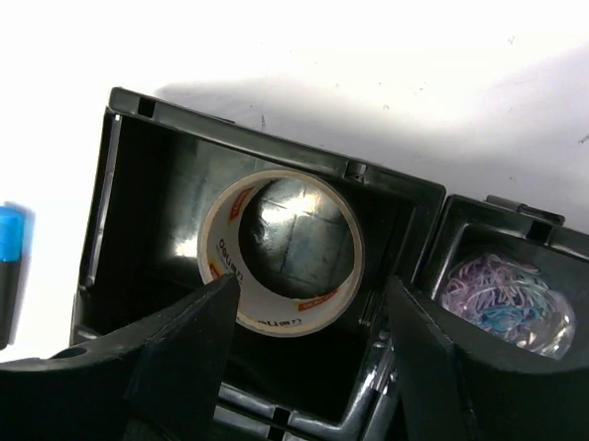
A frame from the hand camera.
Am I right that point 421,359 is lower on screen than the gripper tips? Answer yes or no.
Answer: yes
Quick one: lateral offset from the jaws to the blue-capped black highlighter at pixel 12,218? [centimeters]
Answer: left by 20.4 cm
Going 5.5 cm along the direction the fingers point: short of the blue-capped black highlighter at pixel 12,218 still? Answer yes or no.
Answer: yes
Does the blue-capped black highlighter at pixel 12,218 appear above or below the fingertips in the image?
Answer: above
